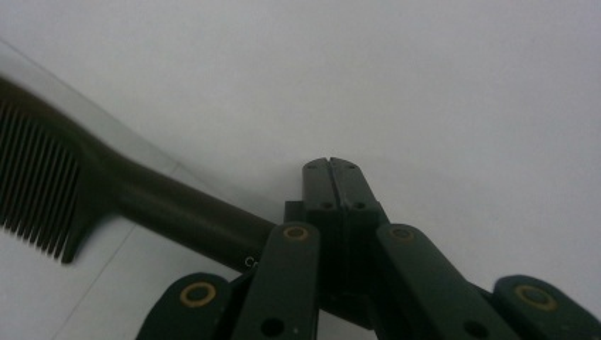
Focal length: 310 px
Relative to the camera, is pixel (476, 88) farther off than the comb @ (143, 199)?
yes
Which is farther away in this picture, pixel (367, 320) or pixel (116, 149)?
pixel (116, 149)
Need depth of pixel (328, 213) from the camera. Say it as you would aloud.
seven centimetres
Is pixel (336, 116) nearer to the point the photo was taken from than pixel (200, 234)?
no
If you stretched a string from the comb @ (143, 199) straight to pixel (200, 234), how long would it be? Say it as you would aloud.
two centimetres
